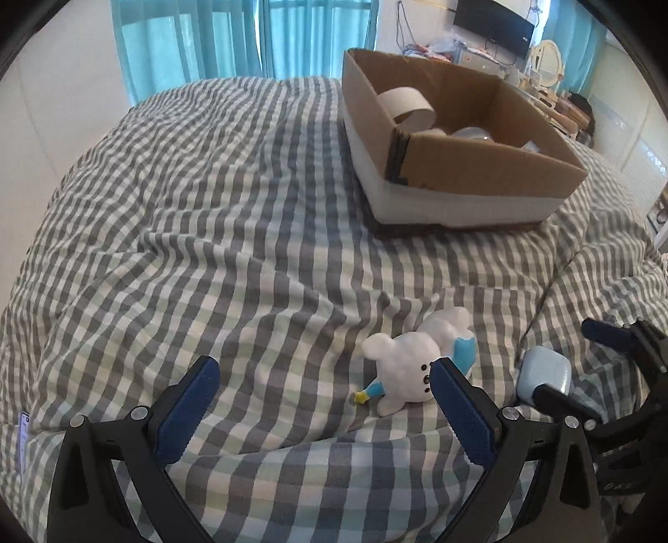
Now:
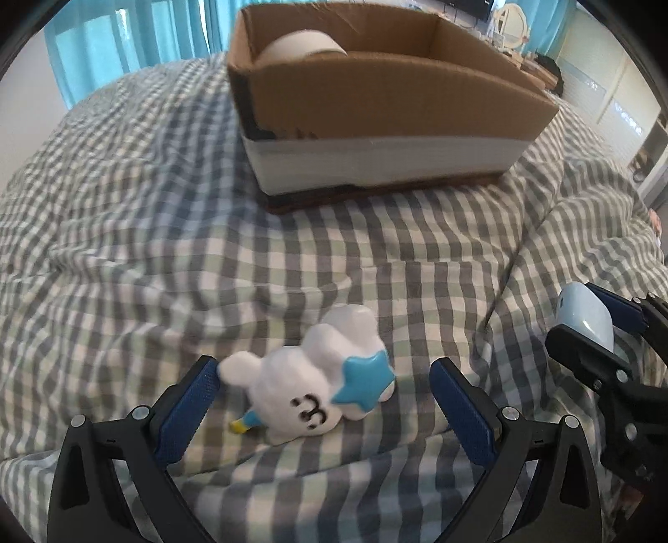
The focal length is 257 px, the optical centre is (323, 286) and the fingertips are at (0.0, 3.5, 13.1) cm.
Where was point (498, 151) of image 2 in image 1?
[540, 207]
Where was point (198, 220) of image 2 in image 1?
[324, 233]
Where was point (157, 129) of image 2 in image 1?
[255, 143]
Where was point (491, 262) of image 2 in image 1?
[530, 292]
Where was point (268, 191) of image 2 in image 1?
[381, 220]
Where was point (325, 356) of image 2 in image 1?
[444, 335]
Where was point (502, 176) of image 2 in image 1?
[540, 224]
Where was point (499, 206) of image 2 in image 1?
[537, 249]
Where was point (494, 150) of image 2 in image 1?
[538, 206]
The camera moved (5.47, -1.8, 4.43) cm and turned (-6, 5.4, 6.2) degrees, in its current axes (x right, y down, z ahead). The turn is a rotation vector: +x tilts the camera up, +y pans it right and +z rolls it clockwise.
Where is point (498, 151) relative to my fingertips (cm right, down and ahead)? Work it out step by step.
Match in image 1: (540, 207)
Lens distortion: too large to triangulate
Depth ≈ 14.1 cm
Right of the camera ≈ 13.2 cm
Down from the camera ≈ -10.2 cm
Offset = (right, down, depth) - fingertips = (13.2, -10.2, 14.1) - (0.0, 3.5, 13.1) = (13.2, -13.7, 1.0) cm
Would closing now pinch that exact spot? no
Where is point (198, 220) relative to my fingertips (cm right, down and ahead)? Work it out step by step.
Match in image 1: (324, 233)
Lens distortion: too large to triangulate
Depth ≈ 14.0 cm
Right of the camera ≈ -7.7 cm
Down from the camera ≈ -4.0 cm
Offset = (right, down, depth) - fingertips = (-7.7, -4.0, 14.0) - (0.0, 3.5, 13.1) = (-7.7, -7.5, 0.9) cm
Would closing now pinch that exact spot? no
